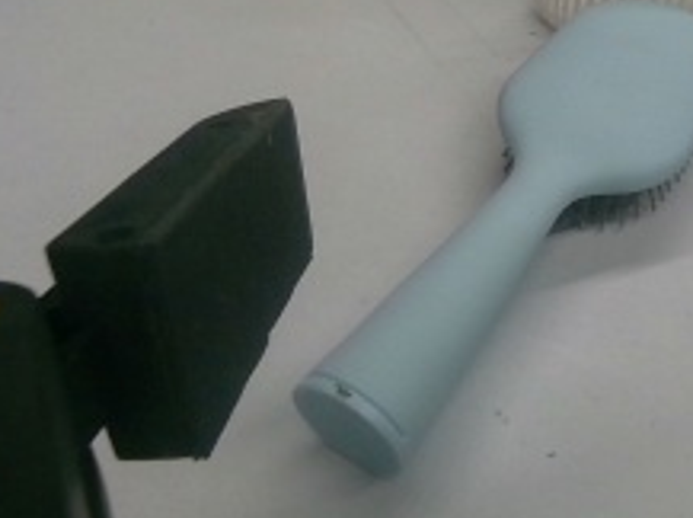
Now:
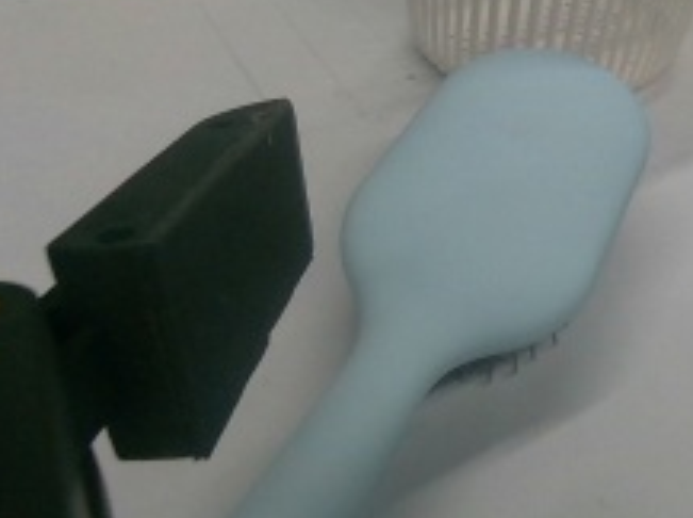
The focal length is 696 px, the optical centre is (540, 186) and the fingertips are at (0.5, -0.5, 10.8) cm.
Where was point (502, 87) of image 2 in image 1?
[617, 20]
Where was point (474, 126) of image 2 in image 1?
[597, 41]
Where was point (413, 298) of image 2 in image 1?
[554, 143]
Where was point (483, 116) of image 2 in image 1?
[604, 36]
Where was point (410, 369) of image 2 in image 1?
[550, 192]
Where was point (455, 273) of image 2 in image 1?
[586, 130]
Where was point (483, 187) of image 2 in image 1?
[605, 79]
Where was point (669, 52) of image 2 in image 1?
out of view
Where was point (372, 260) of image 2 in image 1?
[521, 118]
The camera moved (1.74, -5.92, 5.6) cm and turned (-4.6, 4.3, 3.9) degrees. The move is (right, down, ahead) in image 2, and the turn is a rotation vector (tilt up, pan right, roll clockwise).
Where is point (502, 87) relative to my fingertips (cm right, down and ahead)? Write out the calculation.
Match in image 1: (617, 20)
Lens distortion: small
With the camera's turn undone = (617, 20) rotated by (4.6, -4.3, -3.9) degrees = (552, -43)
Shift in y = -43 - 87 = -130 px
Pixels from centre = -43 - 186 = -229 px
Depth = (focal length * move down - pixels from centre * move ahead) / shift = (696 * (-5.92) - (-229) * 5.6) / (-130) = (-4120.32 - (-1282.4)) / (-130) = -2837.92 / (-130) = 21.8 cm
Right of the camera = (x - centre x) * depth / focal length = (502 - 540) * 21.8 / 696 = -1.2 cm
Down from the camera = (y - centre y) * depth / focal length = (87 - 186) * 21.8 / 696 = -3.1 cm
From the fingertips = (right, down, depth) - fingertips = (-1.2, -3.1, 21.8) - (0.5, -0.5, 10.8) = (-1.7, -2.6, 11.0) cm
Between the fingers? no
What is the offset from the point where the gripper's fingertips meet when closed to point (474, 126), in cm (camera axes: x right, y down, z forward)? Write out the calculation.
Match in image 1: (597, 41)
Lens distortion: small
With the camera's turn undone = (597, 41) rotated by (4.6, -4.3, -3.9) degrees = (533, -20)
Shift in y = -20 - 126 = -146 px
Pixels from centre = -20 - 186 = -206 px
Depth = (focal length * move down - pixels from centre * move ahead) / shift = (696 * (-5.92) - (-206) * 5.6) / (-146) = (-4120.32 - (-1153.6)) / (-146) = -2966.72 / (-146) = 20.3 cm
Right of the camera = (x - centre x) * depth / focal length = (474 - 540) * 20.3 / 696 = -1.9 cm
Down from the camera = (y - centre y) * depth / focal length = (126 - 186) * 20.3 / 696 = -1.8 cm
From the fingertips = (right, down, depth) - fingertips = (-1.9, -1.8, 20.3) - (0.5, -0.5, 10.8) = (-2.4, -1.3, 9.5) cm
Between the fingers? no
